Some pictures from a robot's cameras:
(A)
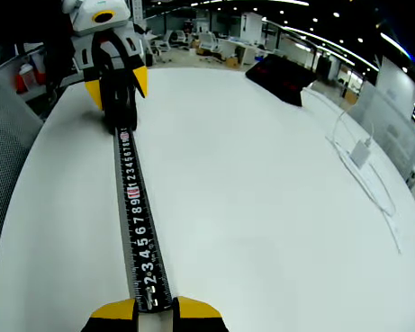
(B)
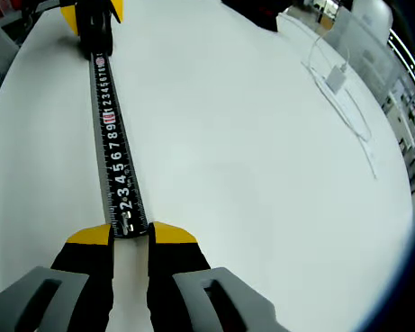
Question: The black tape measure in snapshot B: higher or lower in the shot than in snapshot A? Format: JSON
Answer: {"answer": "higher"}

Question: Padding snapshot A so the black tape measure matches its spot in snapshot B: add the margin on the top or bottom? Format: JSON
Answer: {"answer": "bottom"}

